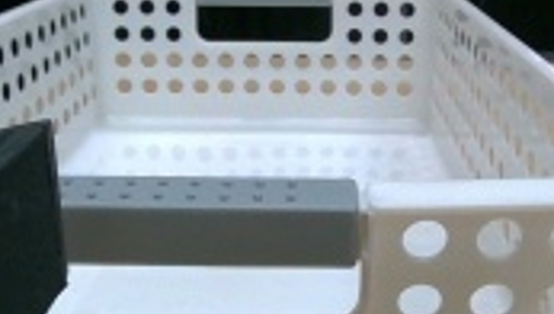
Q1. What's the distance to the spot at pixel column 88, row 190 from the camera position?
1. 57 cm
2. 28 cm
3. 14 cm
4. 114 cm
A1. 3

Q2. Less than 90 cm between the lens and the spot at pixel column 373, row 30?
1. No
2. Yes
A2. 2

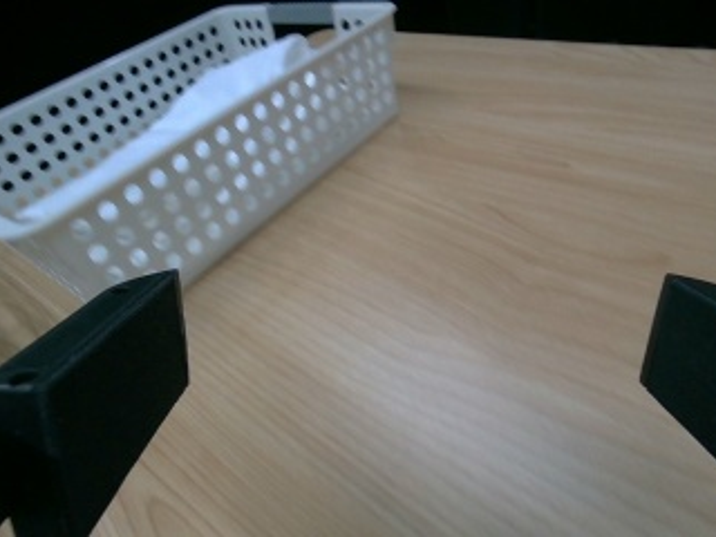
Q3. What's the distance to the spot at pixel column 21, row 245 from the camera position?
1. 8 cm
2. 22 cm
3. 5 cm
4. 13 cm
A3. 2

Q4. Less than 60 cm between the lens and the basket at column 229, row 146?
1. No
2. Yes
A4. 2

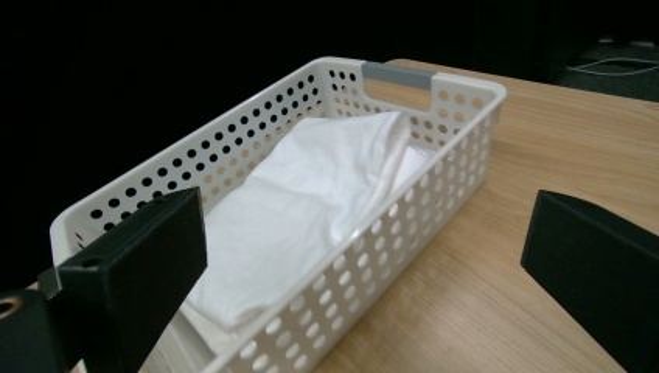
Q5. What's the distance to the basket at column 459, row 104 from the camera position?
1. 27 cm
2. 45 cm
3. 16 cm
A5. 1

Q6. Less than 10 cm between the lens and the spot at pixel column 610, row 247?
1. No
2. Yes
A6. 2

